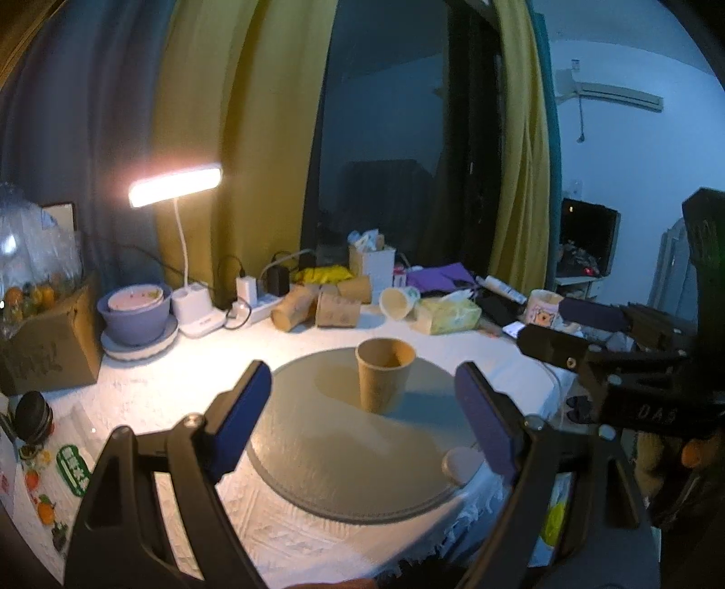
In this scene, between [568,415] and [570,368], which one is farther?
[568,415]

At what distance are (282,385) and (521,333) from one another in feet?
1.093

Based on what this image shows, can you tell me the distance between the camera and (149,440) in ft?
0.198

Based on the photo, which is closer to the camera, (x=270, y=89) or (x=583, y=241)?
(x=270, y=89)

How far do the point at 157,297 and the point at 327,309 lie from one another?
0.340 meters

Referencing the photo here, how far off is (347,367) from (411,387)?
0.348ft

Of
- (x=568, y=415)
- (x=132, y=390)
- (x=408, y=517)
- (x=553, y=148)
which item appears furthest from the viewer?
(x=568, y=415)

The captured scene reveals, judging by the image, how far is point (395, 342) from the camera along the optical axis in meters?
0.357

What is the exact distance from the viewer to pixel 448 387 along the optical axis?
0.385 meters

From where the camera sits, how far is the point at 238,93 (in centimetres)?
42.2

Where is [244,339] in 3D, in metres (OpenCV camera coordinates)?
(-0.219, 0.086, 0.488)

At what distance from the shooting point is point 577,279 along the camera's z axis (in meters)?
1.140

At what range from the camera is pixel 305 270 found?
26.91 inches

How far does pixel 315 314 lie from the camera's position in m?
0.575

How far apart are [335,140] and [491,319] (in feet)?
2.163

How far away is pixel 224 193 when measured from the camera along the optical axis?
0.505m

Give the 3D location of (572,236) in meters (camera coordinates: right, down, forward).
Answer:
(1.429, -0.381, 1.440)

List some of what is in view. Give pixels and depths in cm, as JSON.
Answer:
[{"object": "round grey mat", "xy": [317, 449], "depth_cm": 27.5}, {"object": "white-clothed table", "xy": [150, 399], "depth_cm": 29.0}]
